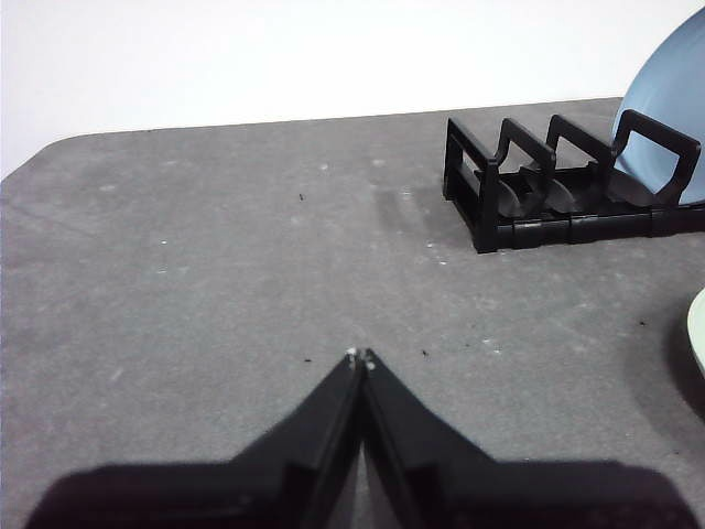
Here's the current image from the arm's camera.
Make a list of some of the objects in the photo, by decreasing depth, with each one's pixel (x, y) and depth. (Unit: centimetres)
light blue plate: [669, 88], 47.7 cm
black dish rack: [539, 204], 40.9 cm

